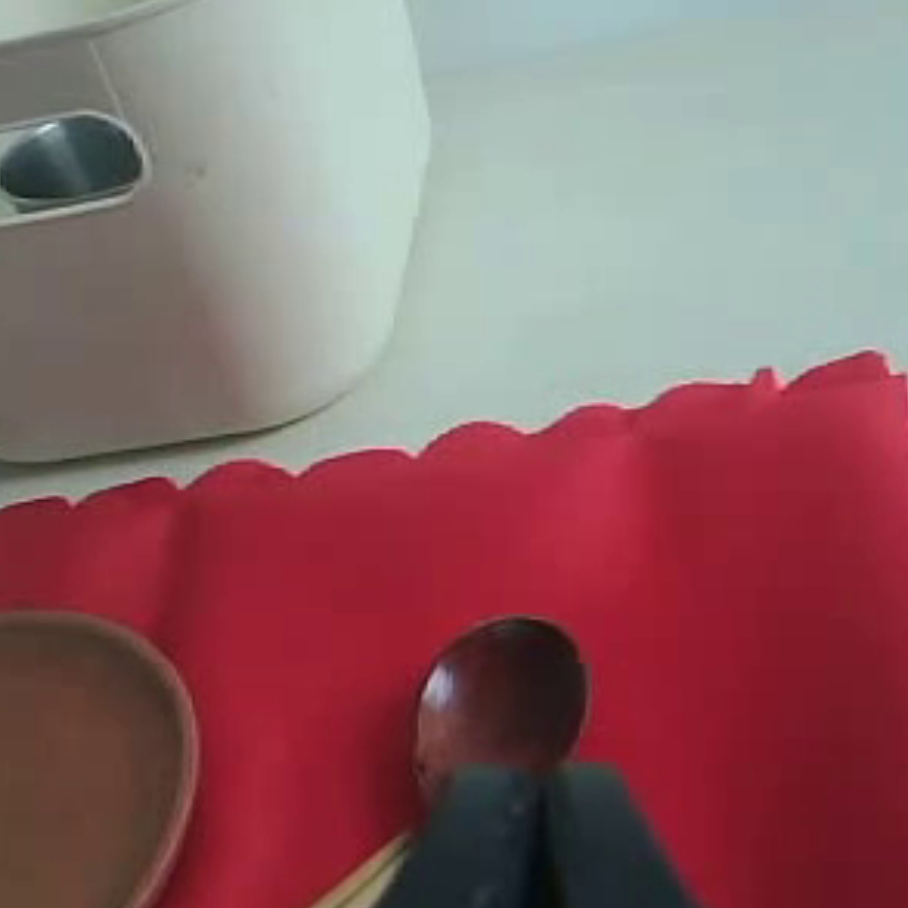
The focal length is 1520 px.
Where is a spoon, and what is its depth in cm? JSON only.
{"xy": [506, 692], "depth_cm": 35.7}
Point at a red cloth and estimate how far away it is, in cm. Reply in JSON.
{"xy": [739, 546], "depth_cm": 38.3}
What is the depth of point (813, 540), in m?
0.38
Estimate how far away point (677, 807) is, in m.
0.33
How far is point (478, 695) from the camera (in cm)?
35.8
